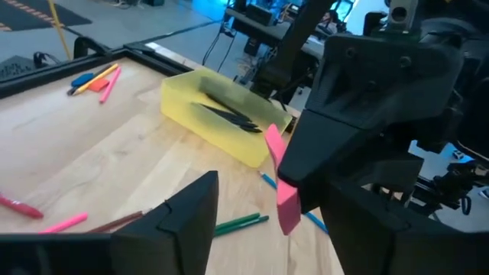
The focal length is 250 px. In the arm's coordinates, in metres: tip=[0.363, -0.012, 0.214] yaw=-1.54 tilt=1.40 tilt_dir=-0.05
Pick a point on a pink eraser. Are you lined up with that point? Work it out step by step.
Pink eraser: at (280, 187)
Where the gripper would land if lowered straight down: (269, 182)
Error right in the picture ≈ 0.003 m
Error up in the picture ≈ -0.008 m
Picture right, in the arm's axes = (cos(yaw), sin(yaw)) = (cos(-1.54), sin(-1.54)) = (0.031, -1.000)
Picture up, in the arm's axes = (-sin(yaw), cos(yaw)) = (1.000, 0.031)
Move = error right × picture right + error up × picture up = 0.003 × (0.031, -1.000) + (-0.008) × (1.000, 0.031) = (-0.008, -0.003) m
Target = tip + move = (0.363, -0.012) + (-0.008, -0.003) = (0.355, -0.015) m
Length of the move = √((-0.008)² + (-0.003)²) = 0.009 m
Lined up (within 0.02 m)? 0.009 < 0.02, so yes
